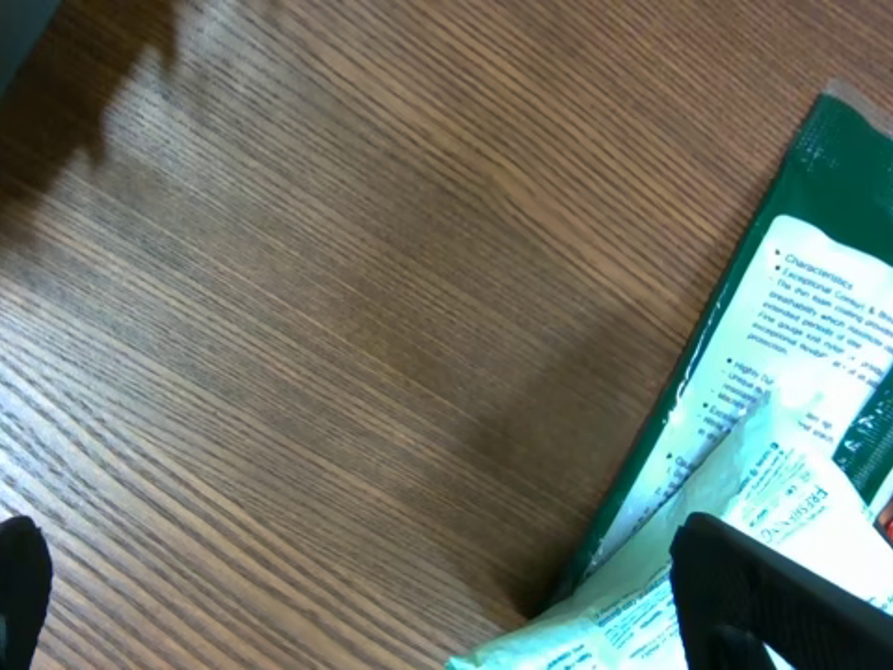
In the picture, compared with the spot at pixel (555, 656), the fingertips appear higher.
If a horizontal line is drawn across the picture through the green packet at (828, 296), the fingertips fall below it.
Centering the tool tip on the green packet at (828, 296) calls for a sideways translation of 13.7 centimeters to the right.
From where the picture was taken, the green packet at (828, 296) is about 17.6 centimeters away.
